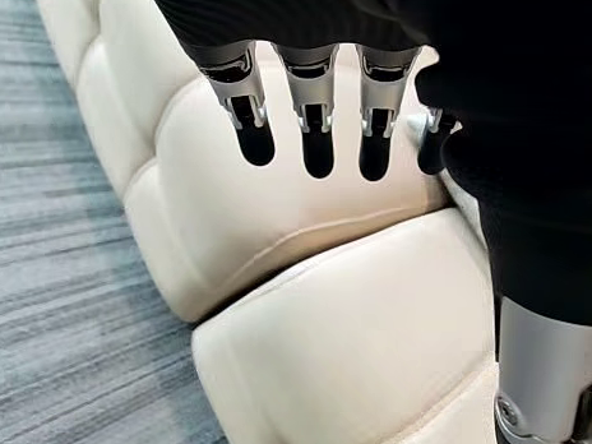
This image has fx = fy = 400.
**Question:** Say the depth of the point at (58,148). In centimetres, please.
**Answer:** Approximately 69.4 centimetres.

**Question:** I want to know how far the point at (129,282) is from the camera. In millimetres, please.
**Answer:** Somewhere near 658 millimetres.

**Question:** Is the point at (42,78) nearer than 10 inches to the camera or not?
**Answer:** no

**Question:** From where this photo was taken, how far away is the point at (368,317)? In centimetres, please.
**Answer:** It's roughly 38.7 centimetres from the lens.

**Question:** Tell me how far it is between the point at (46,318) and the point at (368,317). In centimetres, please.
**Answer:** It comes to 45.2 centimetres.

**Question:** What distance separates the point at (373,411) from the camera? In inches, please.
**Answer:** The camera is 14.1 inches from the point at (373,411).

